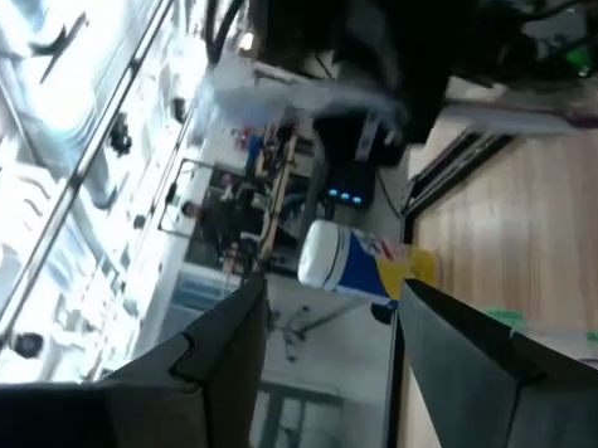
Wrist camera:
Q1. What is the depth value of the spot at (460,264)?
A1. 0.62 meters

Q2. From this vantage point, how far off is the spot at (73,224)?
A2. 3.41 meters

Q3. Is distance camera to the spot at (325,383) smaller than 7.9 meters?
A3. yes

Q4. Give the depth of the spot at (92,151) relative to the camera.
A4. 3.45 meters

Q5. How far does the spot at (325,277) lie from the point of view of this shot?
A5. 0.62 meters

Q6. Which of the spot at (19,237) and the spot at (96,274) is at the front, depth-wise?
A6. the spot at (19,237)

